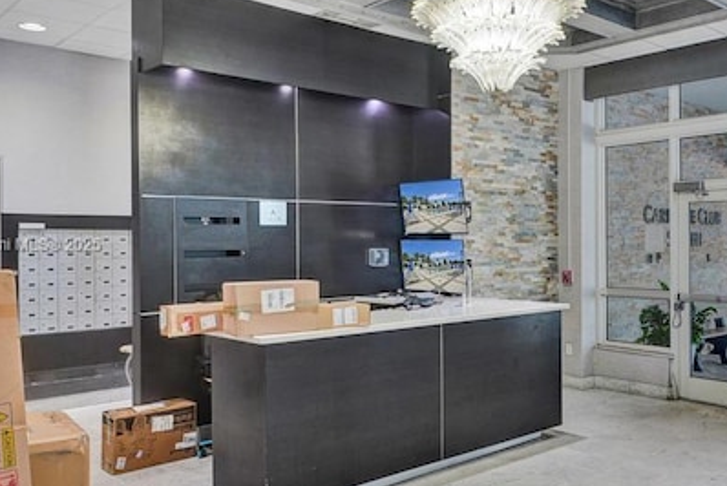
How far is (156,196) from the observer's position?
5.85m

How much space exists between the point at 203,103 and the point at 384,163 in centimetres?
195

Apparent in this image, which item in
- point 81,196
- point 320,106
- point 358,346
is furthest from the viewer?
point 81,196

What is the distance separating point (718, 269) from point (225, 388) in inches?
192

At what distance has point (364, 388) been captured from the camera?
14.9ft

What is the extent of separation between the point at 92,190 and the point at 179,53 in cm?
313

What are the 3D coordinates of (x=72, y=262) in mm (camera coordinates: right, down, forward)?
(-3075, 206, 8207)

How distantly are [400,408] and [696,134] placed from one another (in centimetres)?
418

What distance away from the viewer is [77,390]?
778 centimetres

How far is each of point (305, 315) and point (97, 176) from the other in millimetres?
4842

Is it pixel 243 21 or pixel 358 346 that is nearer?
pixel 358 346

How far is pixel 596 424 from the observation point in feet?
20.0

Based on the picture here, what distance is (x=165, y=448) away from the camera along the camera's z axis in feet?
17.8

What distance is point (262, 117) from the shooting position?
21.2 ft

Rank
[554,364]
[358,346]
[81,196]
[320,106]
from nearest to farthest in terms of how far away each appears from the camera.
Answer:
[358,346]
[554,364]
[320,106]
[81,196]

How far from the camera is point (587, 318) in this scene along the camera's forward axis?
25.2ft

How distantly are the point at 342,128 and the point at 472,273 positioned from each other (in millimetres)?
1961

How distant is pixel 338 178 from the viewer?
6.98 m

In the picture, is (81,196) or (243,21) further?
(81,196)

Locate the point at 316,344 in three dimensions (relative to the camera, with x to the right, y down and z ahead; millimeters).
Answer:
(-264, 592, 4323)

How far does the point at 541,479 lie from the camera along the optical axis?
4.76 metres

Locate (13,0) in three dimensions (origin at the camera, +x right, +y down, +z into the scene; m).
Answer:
(-2.88, -2.01, 6.45)

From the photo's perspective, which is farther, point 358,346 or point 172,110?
point 172,110
